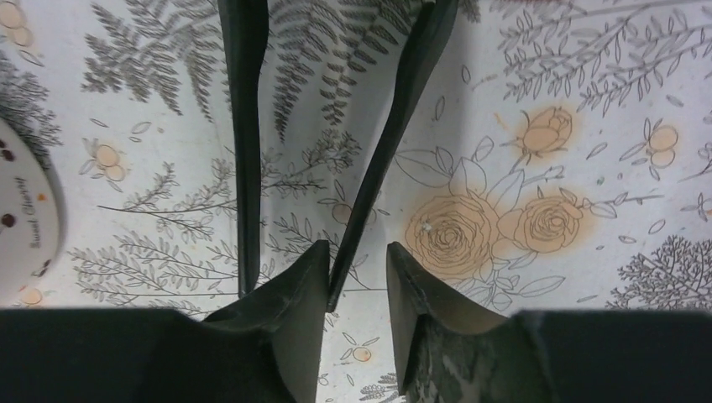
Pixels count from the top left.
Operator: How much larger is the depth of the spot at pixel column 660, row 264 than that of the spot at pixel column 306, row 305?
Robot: 67 millimeters
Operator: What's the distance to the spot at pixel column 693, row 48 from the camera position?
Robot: 128 millimeters
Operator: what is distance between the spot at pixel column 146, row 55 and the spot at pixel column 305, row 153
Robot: 71 millimeters
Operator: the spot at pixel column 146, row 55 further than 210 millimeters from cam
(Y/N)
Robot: N
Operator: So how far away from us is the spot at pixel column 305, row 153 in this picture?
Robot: 149 millimeters
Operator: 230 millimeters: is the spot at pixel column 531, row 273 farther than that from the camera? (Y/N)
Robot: N
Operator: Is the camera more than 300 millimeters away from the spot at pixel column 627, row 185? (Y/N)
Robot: N
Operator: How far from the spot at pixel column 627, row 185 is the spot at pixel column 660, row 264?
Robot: 42 millimeters
